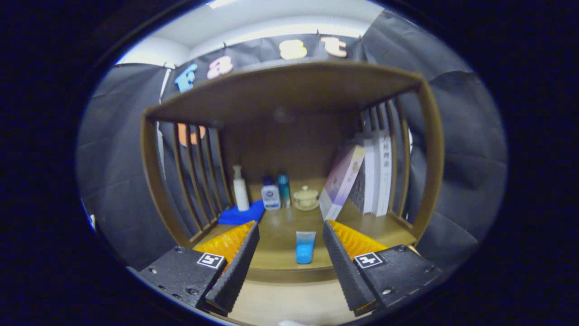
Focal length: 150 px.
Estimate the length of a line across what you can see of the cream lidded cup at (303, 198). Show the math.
True size: about 8.2 cm
Endpoints: (292, 198), (317, 198)
Apparent size = 317 - 292 = 25 px
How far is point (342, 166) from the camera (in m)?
0.384
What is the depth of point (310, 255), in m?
0.221
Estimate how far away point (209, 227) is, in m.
0.342
